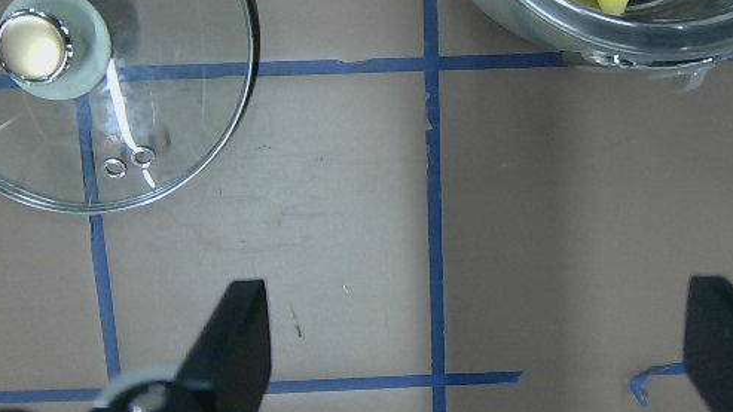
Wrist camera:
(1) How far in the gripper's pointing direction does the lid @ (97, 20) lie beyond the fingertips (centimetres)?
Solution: 28.5 centimetres
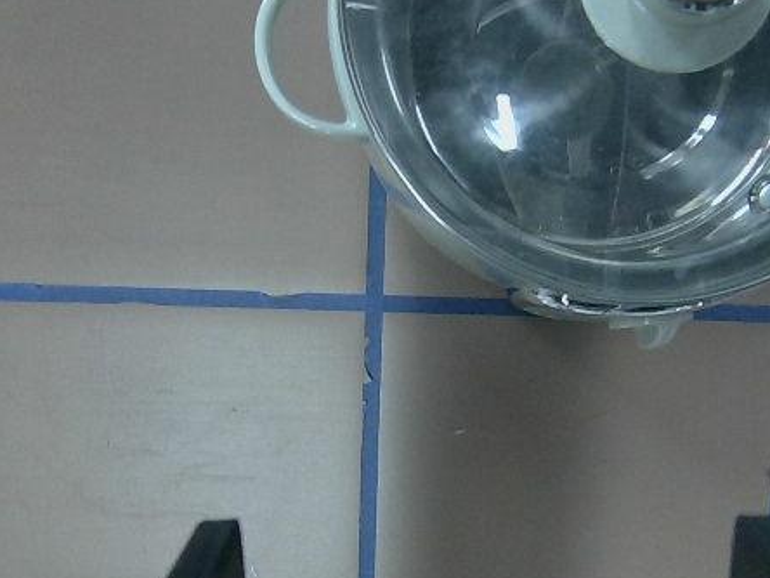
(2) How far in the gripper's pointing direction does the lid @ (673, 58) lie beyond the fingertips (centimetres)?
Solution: 14.5 centimetres
